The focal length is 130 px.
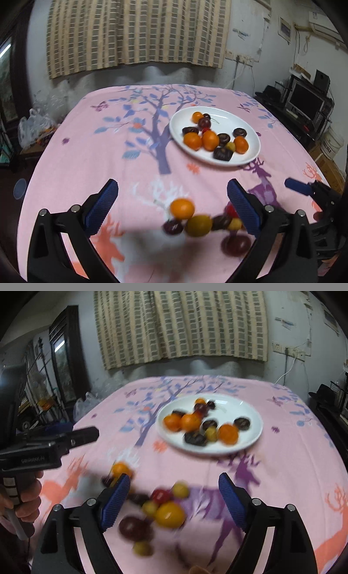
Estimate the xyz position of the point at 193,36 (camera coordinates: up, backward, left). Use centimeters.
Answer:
(75.8, -72.8, -15.3)

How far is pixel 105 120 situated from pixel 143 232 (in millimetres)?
336

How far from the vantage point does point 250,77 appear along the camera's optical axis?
105.8 centimetres

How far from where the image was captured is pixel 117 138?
1.047 ft

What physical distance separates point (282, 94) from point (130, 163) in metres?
1.641

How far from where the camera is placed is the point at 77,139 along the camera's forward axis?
29.6 centimetres

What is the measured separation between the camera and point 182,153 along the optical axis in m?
0.298

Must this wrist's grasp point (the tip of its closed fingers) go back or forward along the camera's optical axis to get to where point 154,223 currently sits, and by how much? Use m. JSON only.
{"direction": "forward", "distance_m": 0.052}

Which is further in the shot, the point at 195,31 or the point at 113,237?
the point at 195,31

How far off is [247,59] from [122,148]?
132.5cm

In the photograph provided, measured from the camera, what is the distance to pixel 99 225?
0.220 ft

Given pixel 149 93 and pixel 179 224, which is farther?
pixel 149 93

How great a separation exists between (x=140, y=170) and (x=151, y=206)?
8.0 centimetres

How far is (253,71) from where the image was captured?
1020 mm

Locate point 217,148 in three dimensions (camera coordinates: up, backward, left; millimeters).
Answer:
(-11, -287, -100)

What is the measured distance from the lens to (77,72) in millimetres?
767

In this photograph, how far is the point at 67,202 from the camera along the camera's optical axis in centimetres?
17.2

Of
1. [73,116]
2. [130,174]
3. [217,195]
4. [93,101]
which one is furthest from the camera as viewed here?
[93,101]

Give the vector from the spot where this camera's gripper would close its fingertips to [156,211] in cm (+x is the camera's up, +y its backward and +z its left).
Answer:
(-7.9, -6.9, 2.6)

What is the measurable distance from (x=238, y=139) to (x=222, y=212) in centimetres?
18.1

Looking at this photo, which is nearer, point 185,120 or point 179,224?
point 179,224

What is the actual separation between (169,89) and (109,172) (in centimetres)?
45.8

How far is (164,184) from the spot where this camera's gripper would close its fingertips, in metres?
0.122

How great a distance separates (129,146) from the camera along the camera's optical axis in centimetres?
30.7

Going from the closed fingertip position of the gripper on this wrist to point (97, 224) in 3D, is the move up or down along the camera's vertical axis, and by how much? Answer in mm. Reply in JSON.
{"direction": "down", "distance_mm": 18}

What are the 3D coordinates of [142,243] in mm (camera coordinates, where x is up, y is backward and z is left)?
(-151, -155, 45)

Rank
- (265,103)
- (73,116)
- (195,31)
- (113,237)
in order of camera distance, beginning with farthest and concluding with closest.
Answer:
(265,103) → (195,31) → (73,116) → (113,237)
